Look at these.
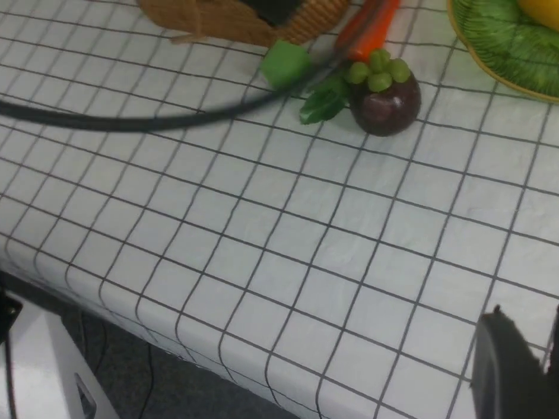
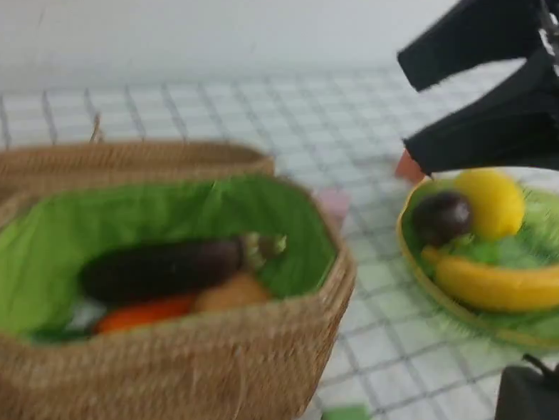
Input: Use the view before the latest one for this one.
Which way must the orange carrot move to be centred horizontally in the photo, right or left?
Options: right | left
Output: left
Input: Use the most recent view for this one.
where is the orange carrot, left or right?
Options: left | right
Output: left
